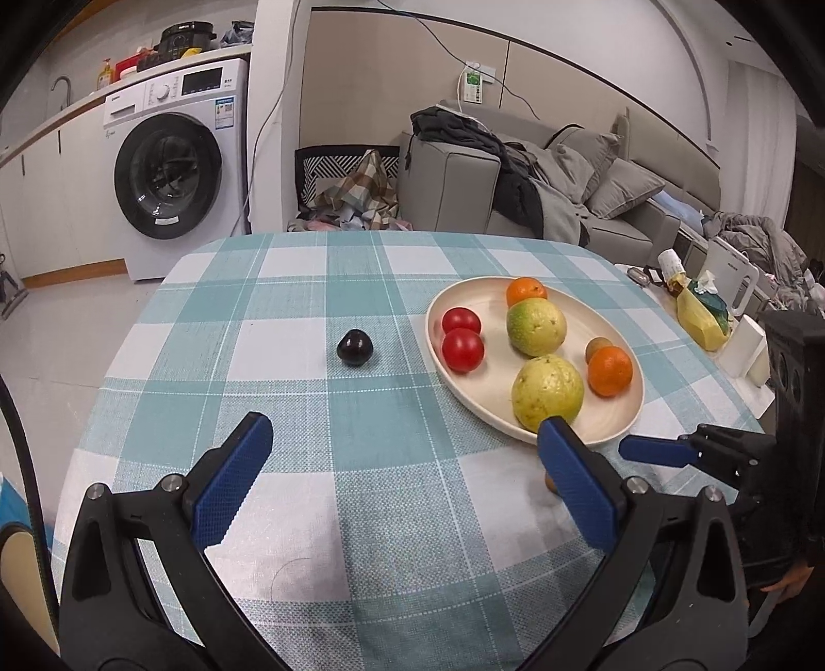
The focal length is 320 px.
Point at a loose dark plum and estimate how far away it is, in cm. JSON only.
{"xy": [356, 347], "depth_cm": 25.5}
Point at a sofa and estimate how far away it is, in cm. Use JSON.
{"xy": [462, 185], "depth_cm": 102.7}
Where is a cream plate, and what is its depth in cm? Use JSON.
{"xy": [614, 418], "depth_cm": 22.4}
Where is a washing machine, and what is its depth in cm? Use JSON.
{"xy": [176, 171], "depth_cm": 92.0}
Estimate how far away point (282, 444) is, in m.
0.20
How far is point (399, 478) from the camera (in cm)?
19.1
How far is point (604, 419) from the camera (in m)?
0.23
